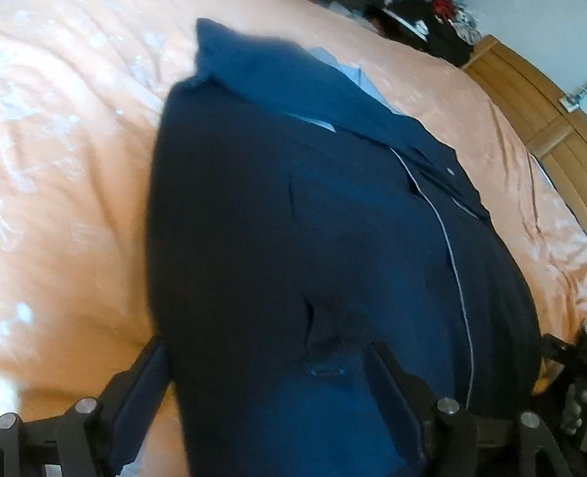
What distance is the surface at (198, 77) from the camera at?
The surface at (198, 77) sits about 0.247 metres away.
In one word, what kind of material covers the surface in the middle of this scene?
Fabric
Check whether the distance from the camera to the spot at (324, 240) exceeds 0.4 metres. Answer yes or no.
No
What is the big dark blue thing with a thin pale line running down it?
It is a piece of clothing made of dark blue fabric.
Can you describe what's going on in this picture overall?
A dark garment is spread out on a shiny, peach-coloured cloth with a faint pattern. Black gripper fingers reach in from the bottom of the view. Some wooden boards and blurry clutter can be seen in the background at the top right.
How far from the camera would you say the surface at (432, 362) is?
It's 0.194 metres away.
